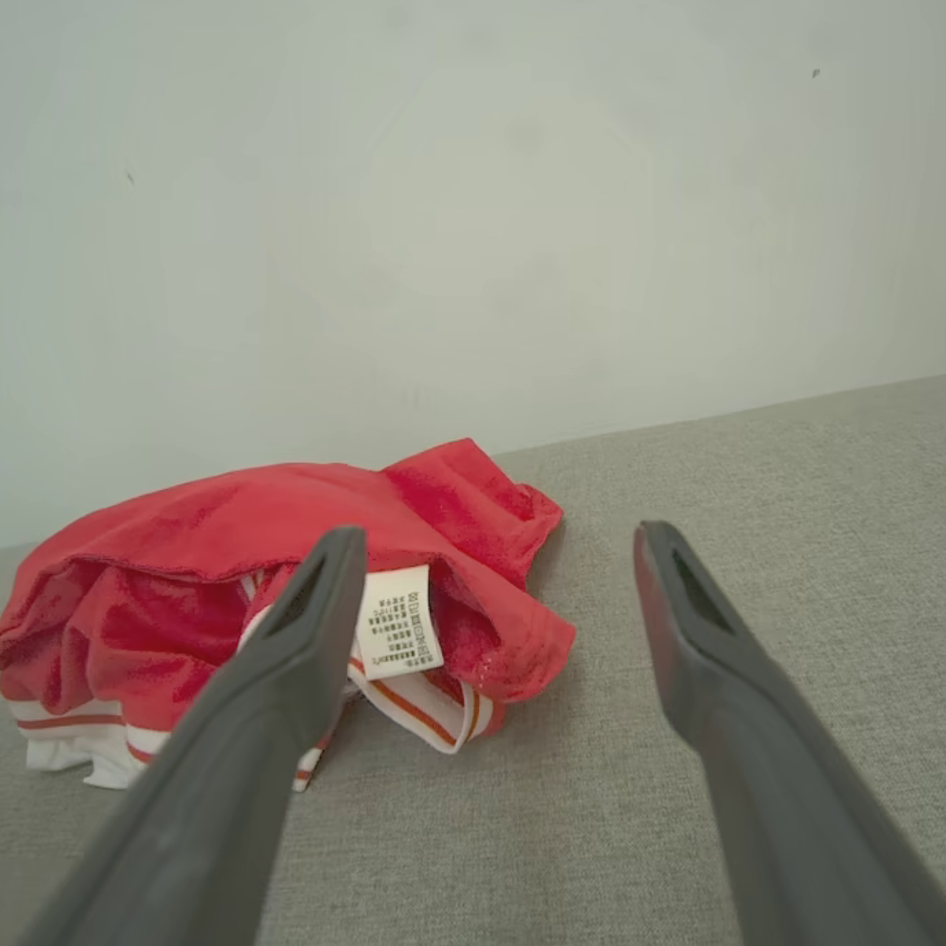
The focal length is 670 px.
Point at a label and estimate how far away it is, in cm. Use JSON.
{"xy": [397, 637], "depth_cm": 19.6}
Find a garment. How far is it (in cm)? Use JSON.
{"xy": [142, 593], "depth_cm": 22.6}
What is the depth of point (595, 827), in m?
0.21
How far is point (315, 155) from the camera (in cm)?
54.7
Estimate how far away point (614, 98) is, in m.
0.52
